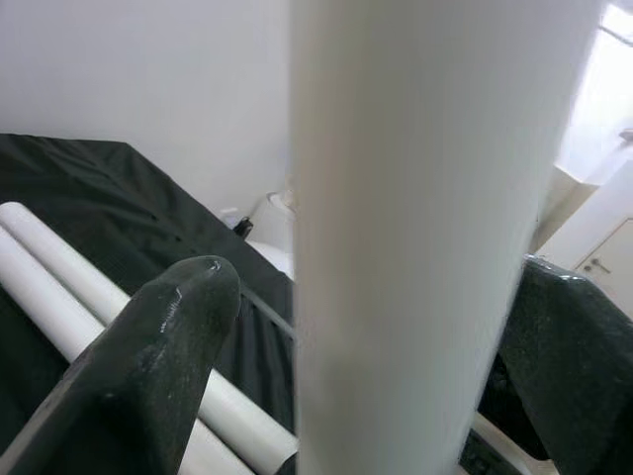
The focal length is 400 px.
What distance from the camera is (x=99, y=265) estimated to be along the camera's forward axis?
41.2 cm

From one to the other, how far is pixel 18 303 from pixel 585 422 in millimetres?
392

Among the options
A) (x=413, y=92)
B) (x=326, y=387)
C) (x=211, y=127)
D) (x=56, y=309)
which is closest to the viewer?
(x=413, y=92)

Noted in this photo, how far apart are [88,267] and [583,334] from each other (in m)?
0.386

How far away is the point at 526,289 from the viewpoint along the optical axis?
79mm

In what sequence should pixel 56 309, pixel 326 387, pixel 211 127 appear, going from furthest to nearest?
pixel 211 127 → pixel 56 309 → pixel 326 387

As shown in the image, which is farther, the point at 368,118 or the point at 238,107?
the point at 238,107

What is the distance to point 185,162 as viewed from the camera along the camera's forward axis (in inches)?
30.73

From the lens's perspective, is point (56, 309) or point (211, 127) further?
point (211, 127)

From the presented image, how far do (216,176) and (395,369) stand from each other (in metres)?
0.833

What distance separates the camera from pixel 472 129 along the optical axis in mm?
56

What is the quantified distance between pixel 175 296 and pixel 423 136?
49 mm

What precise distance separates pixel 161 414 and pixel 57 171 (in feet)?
1.819

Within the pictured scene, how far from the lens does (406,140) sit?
0.050 m

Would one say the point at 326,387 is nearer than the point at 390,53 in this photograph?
No

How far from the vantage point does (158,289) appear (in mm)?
72

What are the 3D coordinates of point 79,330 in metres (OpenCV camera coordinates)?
(-0.190, 0.073, 0.314)

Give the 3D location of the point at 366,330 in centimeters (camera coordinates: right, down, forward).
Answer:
(0.7, 1.4, 6.2)

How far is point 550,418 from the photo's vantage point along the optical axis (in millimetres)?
72

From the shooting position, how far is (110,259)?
1.414 feet

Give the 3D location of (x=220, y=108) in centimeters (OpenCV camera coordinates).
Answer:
(-19.2, -24.8, 76.9)

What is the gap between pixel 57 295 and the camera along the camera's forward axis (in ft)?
1.068
